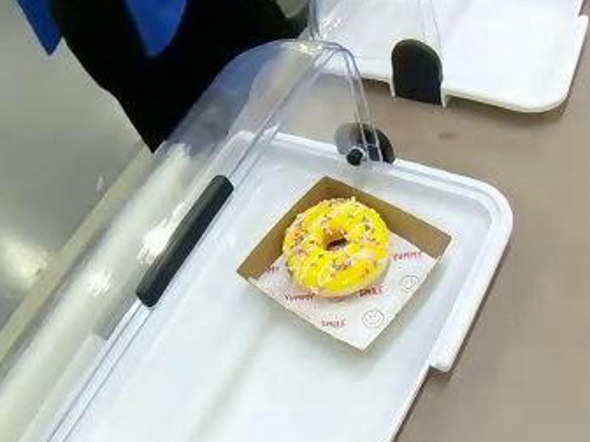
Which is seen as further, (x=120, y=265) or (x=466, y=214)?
(x=466, y=214)

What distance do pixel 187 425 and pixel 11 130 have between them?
7.566 feet

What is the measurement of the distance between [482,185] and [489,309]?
11.5 cm

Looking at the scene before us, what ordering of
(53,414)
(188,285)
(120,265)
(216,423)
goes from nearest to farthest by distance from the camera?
(53,414) → (120,265) → (216,423) → (188,285)

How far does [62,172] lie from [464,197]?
75.63 inches

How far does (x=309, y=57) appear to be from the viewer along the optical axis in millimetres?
457

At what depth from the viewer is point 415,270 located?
53.5cm

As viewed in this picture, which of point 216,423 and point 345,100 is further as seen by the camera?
point 345,100

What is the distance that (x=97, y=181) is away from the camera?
2.12 metres

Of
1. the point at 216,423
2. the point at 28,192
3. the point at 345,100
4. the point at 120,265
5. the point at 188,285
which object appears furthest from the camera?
the point at 28,192

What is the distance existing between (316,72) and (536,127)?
282mm

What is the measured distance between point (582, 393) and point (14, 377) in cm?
41.3

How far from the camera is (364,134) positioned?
0.57 meters

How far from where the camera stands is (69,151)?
226.4cm

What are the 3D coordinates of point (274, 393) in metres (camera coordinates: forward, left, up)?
(0.504, 0.016, -0.140)

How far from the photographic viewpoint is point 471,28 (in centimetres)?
72.3

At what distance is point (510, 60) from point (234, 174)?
0.42 m

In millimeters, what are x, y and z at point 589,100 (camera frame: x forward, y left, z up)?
(625, -313, 135)

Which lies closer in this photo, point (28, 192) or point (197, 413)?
point (197, 413)

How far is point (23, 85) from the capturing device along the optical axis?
8.665 feet

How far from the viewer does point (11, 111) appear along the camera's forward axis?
2541 millimetres

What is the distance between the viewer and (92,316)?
14.05 inches

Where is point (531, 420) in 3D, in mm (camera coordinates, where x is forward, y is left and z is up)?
(449, -184, -147)
